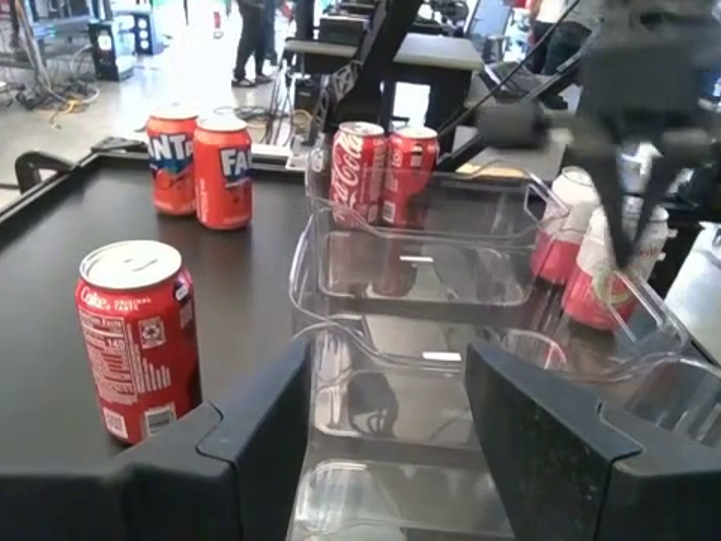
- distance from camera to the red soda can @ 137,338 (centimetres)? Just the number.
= 27.2
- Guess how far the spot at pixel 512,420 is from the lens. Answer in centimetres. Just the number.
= 8.2
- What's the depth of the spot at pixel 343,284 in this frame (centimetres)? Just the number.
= 50.8
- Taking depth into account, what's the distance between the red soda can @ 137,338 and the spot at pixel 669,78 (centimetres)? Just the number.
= 31.9
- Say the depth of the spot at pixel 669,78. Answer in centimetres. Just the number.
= 25.3
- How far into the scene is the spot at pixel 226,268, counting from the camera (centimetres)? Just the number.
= 52.2
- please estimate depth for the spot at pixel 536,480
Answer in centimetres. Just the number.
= 7.4
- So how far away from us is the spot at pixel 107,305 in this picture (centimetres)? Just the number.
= 26.2
